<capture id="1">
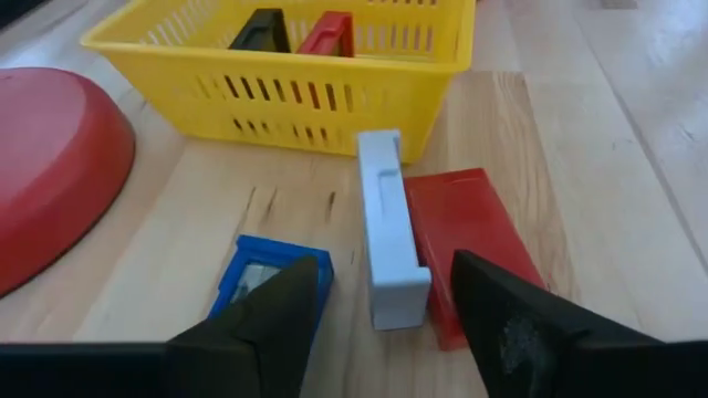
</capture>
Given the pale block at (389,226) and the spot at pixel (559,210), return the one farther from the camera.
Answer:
the spot at pixel (559,210)
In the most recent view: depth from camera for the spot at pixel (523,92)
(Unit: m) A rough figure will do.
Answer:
about 0.19 m
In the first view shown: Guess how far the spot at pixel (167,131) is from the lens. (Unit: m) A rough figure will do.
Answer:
about 0.20 m
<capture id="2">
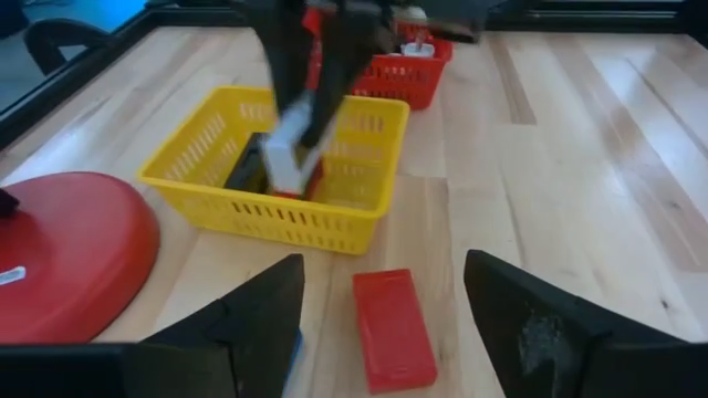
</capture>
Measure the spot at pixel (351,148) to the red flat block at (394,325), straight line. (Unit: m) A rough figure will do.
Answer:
about 0.15 m
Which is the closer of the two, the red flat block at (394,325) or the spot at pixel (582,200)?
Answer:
the red flat block at (394,325)
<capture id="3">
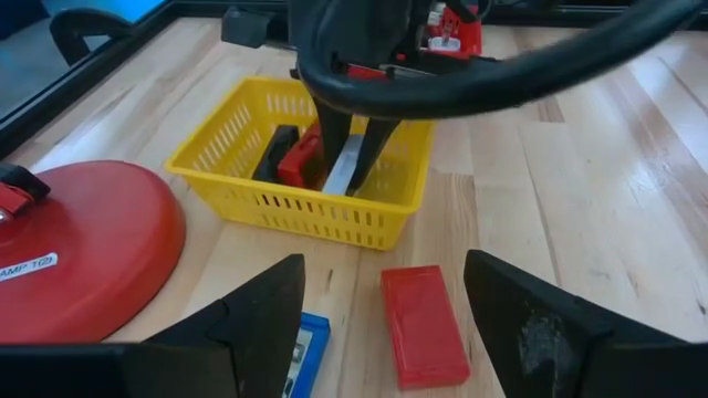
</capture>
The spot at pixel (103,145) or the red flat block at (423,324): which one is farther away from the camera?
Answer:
the spot at pixel (103,145)
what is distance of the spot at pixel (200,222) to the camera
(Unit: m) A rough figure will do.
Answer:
about 0.26 m
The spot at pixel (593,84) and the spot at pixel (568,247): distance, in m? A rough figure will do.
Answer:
about 0.23 m
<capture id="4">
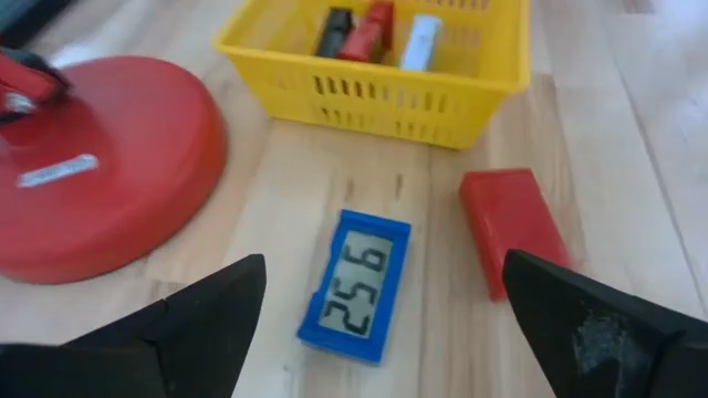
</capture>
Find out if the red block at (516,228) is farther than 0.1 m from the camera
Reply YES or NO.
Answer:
YES
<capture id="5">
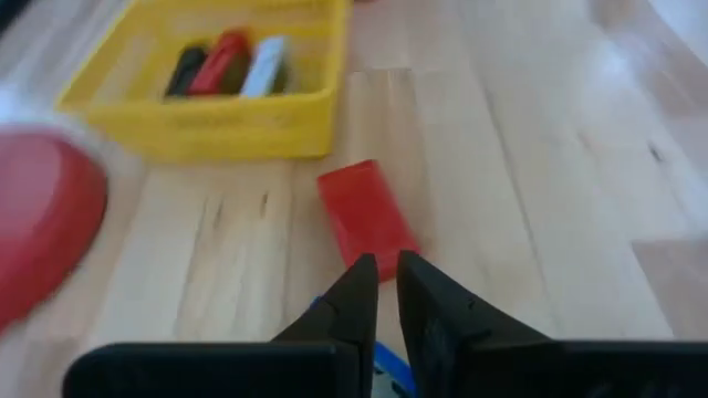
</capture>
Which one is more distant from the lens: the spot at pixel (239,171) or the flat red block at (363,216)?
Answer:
the spot at pixel (239,171)
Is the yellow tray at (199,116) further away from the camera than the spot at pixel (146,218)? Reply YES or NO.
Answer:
NO
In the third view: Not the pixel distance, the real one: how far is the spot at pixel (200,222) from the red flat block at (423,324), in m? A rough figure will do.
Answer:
about 0.17 m
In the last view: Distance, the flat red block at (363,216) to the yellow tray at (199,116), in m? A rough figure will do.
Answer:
about 0.10 m
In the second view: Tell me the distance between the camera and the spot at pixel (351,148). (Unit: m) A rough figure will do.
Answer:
about 0.29 m
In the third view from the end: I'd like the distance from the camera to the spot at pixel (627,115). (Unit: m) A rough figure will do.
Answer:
about 0.33 m
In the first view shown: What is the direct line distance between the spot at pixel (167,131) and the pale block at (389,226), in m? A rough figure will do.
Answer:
about 0.15 m
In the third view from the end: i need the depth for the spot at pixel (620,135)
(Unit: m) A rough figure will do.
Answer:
about 0.31 m
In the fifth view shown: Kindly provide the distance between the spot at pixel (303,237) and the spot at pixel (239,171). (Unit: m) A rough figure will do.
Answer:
about 0.07 m
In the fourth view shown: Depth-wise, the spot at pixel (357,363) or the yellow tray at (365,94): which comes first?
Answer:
the spot at pixel (357,363)
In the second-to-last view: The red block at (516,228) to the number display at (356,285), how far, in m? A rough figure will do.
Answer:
about 0.08 m
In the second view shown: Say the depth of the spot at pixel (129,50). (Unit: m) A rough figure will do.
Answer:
about 0.47 m
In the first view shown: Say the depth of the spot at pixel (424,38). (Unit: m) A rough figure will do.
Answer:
about 0.21 m
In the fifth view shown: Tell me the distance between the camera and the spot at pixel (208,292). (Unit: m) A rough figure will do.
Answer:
about 0.18 m
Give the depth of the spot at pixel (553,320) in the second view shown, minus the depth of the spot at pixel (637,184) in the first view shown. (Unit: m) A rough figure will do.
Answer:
-0.08 m
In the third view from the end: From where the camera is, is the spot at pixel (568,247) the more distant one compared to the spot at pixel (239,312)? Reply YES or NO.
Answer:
YES
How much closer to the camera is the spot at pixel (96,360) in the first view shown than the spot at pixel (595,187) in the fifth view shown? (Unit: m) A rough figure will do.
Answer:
0.15 m
